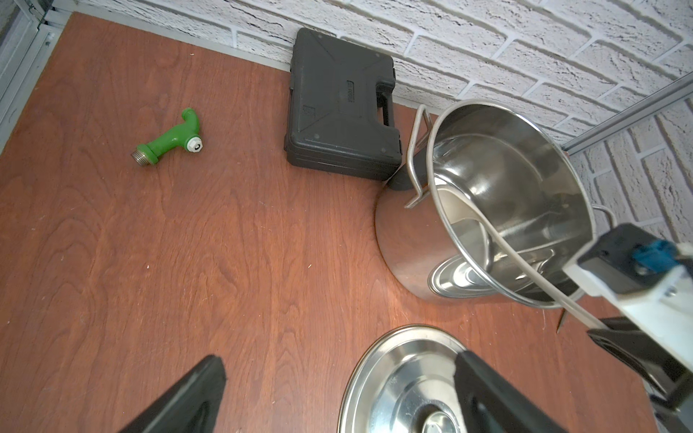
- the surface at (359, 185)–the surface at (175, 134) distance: 29 centimetres
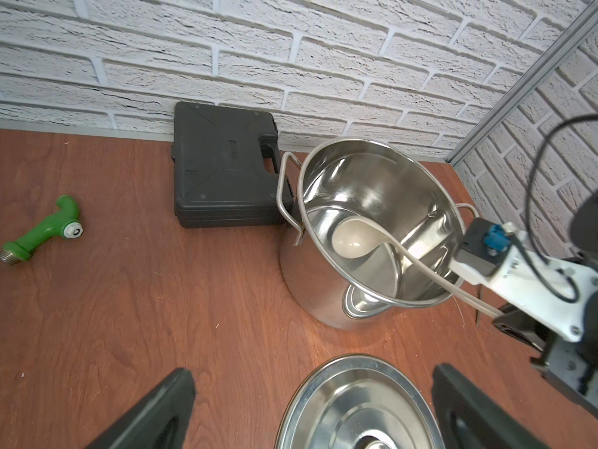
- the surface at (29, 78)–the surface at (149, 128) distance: 16 centimetres
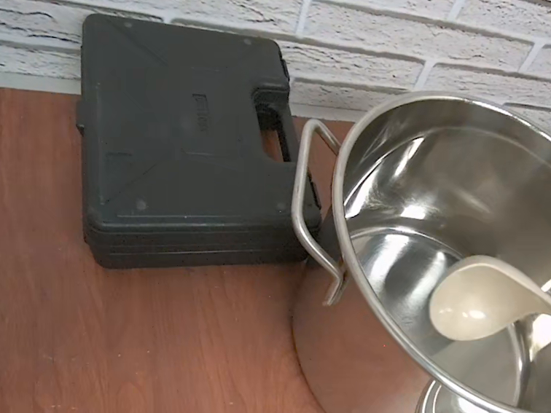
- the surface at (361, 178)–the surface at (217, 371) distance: 19 centimetres
